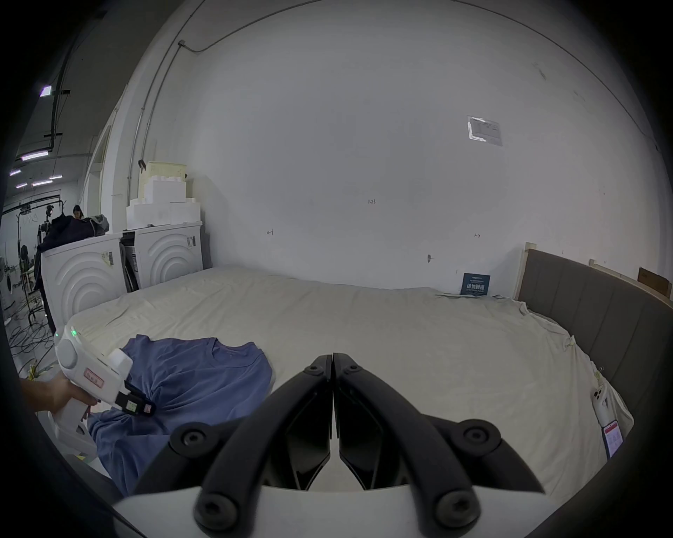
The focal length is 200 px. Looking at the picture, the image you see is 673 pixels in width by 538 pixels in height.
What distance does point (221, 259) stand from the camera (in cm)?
142.2

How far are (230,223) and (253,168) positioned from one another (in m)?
0.442

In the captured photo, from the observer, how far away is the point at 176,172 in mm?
1107

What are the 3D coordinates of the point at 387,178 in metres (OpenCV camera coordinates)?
(0.274, -0.493, 0.985)

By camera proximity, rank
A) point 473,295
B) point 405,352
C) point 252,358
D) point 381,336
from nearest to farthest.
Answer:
point 252,358, point 405,352, point 381,336, point 473,295

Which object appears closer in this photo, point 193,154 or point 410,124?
point 410,124

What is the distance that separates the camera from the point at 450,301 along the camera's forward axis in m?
0.856

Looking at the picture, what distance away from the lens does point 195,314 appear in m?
0.616

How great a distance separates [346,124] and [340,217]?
570 millimetres

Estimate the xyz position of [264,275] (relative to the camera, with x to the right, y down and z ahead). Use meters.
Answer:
(-0.443, 0.036, 1.173)

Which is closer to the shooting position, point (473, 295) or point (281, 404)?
point (281, 404)

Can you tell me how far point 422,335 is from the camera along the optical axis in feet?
1.899

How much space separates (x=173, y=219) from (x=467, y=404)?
1.721 meters

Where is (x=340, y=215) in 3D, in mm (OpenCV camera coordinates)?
(19, -304, 1102)

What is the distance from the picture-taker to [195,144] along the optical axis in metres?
1.282

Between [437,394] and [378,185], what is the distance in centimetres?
98.8

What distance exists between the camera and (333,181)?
1067mm

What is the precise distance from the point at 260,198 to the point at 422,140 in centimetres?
105.8

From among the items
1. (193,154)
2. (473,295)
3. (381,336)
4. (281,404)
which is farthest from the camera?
(193,154)

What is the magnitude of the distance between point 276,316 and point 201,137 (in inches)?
69.75

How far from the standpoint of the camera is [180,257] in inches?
43.98

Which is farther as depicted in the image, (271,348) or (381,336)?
(381,336)

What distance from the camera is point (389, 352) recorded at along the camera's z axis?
50.6 cm
